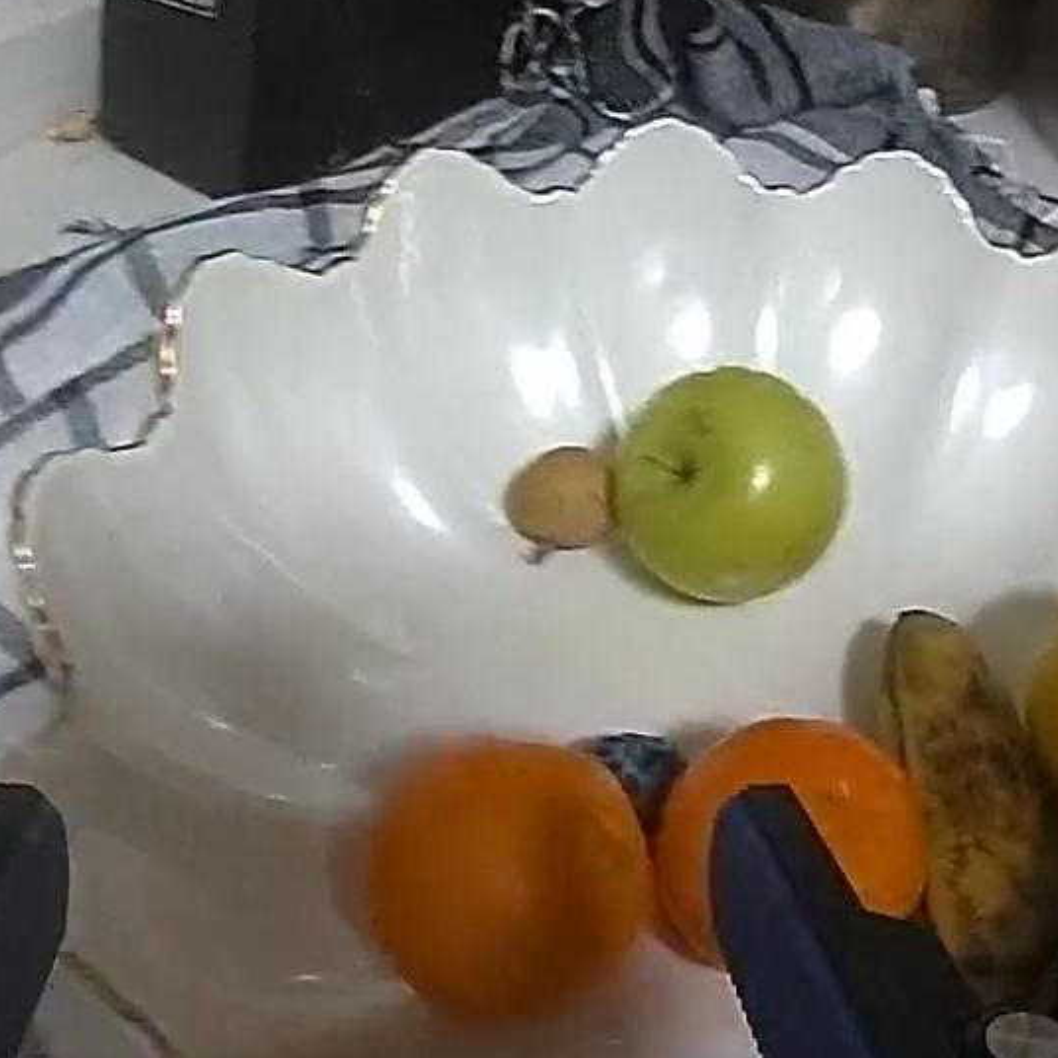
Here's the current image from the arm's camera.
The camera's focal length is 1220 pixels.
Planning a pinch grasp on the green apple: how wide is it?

4.8 cm

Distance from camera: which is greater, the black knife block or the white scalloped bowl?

the black knife block

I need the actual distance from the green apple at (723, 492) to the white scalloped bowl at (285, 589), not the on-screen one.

8.8 cm

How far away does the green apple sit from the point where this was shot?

23.2 cm

